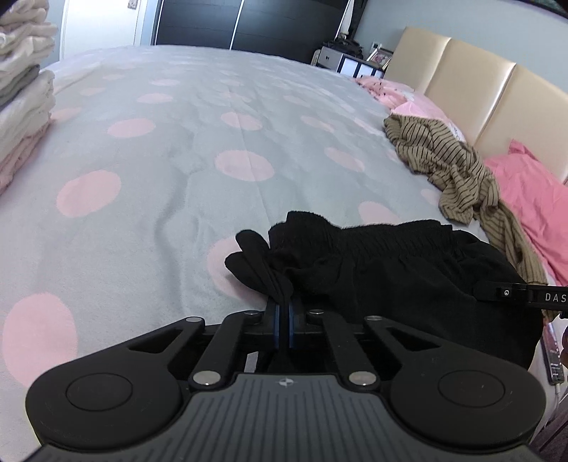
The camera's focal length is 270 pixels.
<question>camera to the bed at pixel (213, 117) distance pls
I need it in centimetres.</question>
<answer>around 39.1cm</answer>
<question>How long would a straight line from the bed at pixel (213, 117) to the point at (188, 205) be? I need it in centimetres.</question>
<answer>around 23.0cm</answer>
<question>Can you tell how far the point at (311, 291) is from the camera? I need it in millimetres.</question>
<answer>around 159mm</answer>
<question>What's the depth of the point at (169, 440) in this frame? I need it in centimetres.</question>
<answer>around 3.7cm</answer>
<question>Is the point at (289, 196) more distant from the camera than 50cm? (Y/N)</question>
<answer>N</answer>
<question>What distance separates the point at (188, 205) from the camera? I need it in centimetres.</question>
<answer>around 23.3cm</answer>
